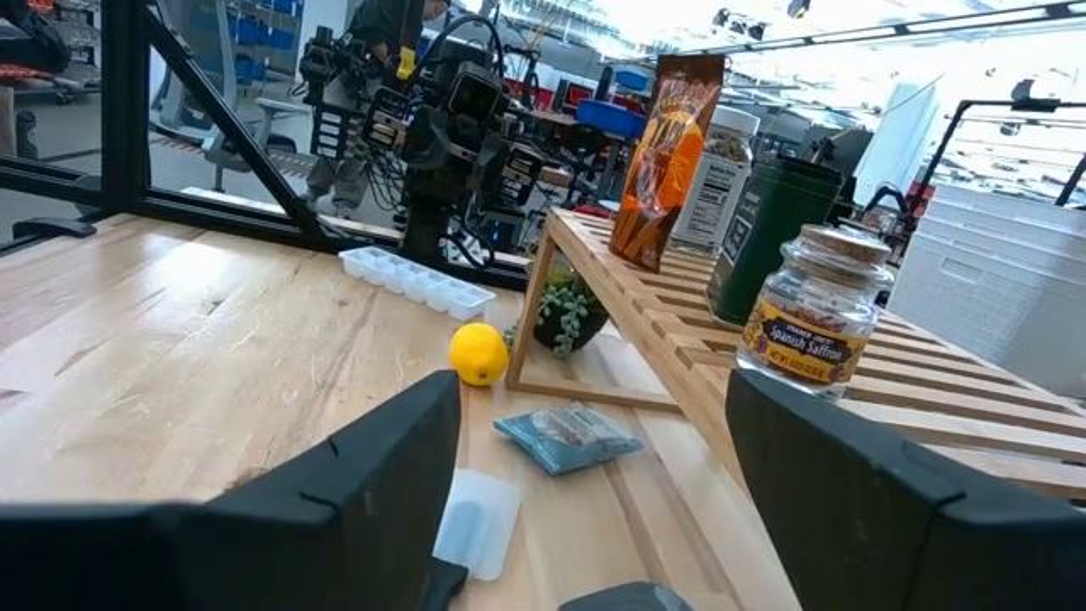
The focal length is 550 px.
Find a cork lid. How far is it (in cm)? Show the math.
Pixel: (845, 243)
Opposite edges: (804, 226), (888, 257)
Size in pixels = sqrt((888 - 804)**2 + (257 - 226)**2) = 90 px
True size ~ 3.0 cm
Depth = focal length * true size / size in pixels = 550 * 3.0 / 90 = 18.3 cm
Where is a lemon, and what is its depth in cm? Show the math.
Pixel: (477, 347)
Opposite edges: (479, 323), (479, 384)
Size in pixels = 384 - 323 = 61 px
True size ~ 5.4 cm
Depth = focal length * true size / size in pixels = 550 * 5.4 / 61 = 48.7 cm
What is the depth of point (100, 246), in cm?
55.3
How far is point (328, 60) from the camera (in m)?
2.083
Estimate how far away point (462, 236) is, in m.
0.824
